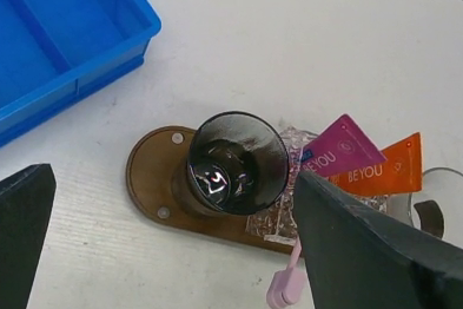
Would a 20mm advance of the TCP along its approach vector fall short of the pink toothbrush near (288, 280)? Format: JSON
Answer: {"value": true}
How far to go forward till I'm level with the tray near (151, 185)? Report lengths in mm. Format: JSON
Answer: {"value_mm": 157}
How far in the gripper's pointing direction does the toothpaste near (385, 170) lie beyond the fingertips? Report lengths in mm. Format: JSON
Answer: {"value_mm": 131}
